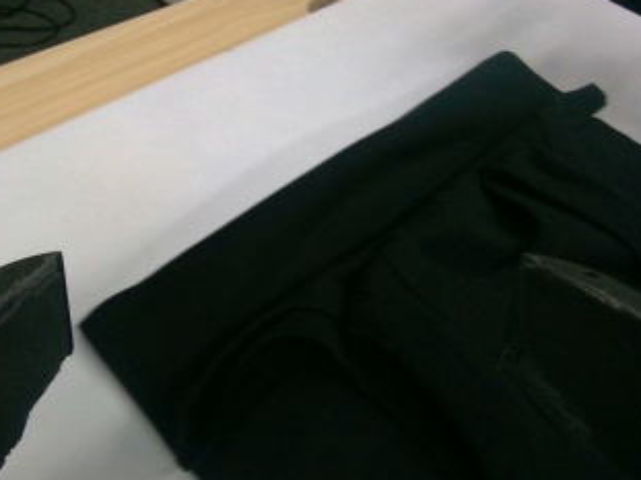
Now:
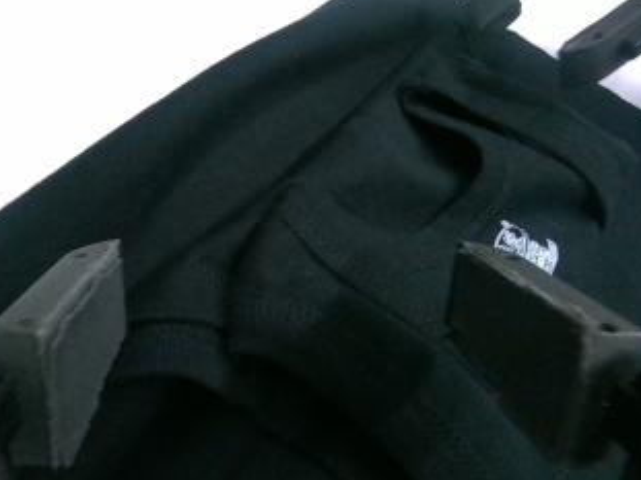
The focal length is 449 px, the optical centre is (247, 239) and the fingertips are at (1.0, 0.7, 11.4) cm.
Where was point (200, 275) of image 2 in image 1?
[330, 286]
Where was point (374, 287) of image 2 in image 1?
[443, 306]
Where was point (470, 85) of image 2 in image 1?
[542, 173]
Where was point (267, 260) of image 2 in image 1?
[373, 280]
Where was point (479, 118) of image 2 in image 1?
[545, 200]
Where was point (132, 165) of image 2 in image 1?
[287, 215]
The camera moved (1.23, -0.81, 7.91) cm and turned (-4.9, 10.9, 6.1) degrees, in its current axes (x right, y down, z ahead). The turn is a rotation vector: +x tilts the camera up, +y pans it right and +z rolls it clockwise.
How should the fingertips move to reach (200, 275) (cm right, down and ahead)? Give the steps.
Match in image 1: (330, 286)
Lens distortion: small
Without the rotation = (330, 286) rotated by (4.9, -10.9, -6.1) degrees = (246, 243)
Disparity in x = 246 - 200 = 46 px
Pixels from centre = 246 - 247 = -1 px
Depth = (focal length * move right - pixels from centre * move ahead) / disparity = (449 * 1.23 - (-1) * 7.91) / 46 = (552.27 - (-7.91)) / 46 = 560.18 / 46 = 12.2 cm
Right of the camera = (x - centre x) * depth / focal length = (200 - 247) * 12.2 / 449 = -1.3 cm
Down from the camera = (y - centre y) * depth / focal length = (275 - 239) * 12.2 / 449 = 1.0 cm
From the fingertips = (right, down, depth) - fingertips = (-1.3, 1.0, 12.2) - (1.0, 0.7, 11.4) = (-2.3, 0.3, 0.8) cm
Would the fingertips close on that exact spot? maybe
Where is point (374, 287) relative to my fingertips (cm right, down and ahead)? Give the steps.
Match in image 1: (443, 306)
Lens distortion: small
Without the rotation = (443, 306) rotated by (4.9, -10.9, -6.1) degrees = (351, 249)
Disparity in y = 249 - 287 = -38 px
Pixels from centre = 249 - 239 = 10 px
Depth = (focal length * move down - pixels from centre * move ahead) / disparity = (449 * (-0.81) - 10 * 7.91) / (-38) = (-363.69 - 79.1) / (-38) = -442.79 / (-38) = 11.7 cm
Right of the camera = (x - centre x) * depth / focal length = (374 - 247) * 11.7 / 449 = 3.3 cm
Down from the camera = (y - centre y) * depth / focal length = (287 - 239) * 11.7 / 449 = 1.3 cm
From the fingertips = (right, down, depth) - fingertips = (3.3, 1.3, 11.7) - (1.0, 0.7, 11.4) = (2.3, 0.6, 0.3) cm
Would the fingertips close on that exact spot? maybe
